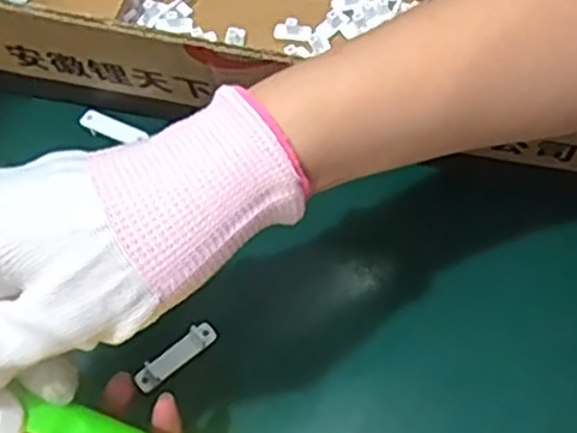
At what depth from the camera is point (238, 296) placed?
0.356 m

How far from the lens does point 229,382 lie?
0.337 metres

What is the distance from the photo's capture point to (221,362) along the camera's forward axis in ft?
1.120

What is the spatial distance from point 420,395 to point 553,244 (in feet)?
0.323

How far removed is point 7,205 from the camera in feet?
0.710

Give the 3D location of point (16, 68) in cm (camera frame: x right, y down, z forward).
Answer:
(-13.4, -7.4, 39.3)

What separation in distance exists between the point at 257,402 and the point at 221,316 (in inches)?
1.62

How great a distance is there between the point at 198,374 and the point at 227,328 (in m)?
0.023

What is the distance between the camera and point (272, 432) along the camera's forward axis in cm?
32.5

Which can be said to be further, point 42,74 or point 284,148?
point 42,74

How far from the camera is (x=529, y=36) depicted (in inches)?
9.41

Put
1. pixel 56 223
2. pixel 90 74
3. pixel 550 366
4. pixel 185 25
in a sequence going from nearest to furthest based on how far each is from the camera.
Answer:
pixel 56 223
pixel 550 366
pixel 90 74
pixel 185 25

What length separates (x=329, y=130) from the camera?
23.1 cm

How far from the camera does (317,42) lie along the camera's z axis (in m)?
0.419

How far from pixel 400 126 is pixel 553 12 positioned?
0.207 feet

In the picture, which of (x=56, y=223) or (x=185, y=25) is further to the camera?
(x=185, y=25)

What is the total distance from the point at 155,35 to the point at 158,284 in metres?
0.147

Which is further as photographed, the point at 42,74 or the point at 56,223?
the point at 42,74

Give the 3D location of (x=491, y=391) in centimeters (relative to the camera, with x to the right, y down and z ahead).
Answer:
(8.6, 7.3, 33.0)

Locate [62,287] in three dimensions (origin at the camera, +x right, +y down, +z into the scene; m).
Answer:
(-0.059, 0.018, 0.214)

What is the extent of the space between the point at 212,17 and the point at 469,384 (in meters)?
0.246

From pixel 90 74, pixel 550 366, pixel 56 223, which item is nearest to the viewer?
pixel 56 223

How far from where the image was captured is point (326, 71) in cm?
23.5
